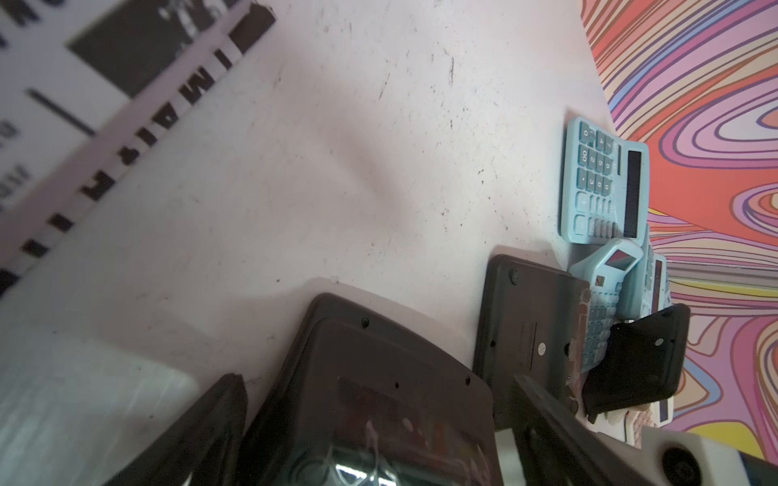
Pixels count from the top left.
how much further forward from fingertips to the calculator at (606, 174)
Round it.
Something like 0.23 metres.
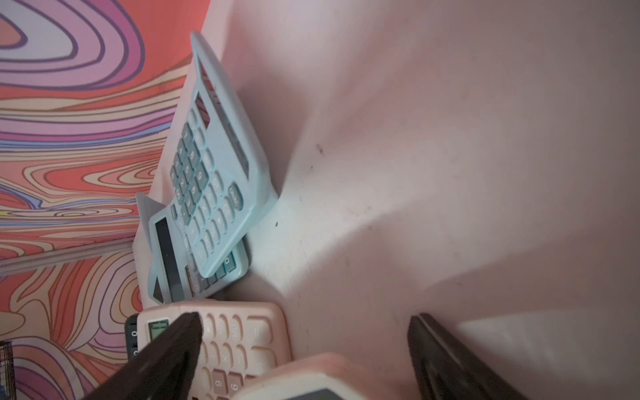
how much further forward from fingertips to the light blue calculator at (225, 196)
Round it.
Something like 0.08 metres.
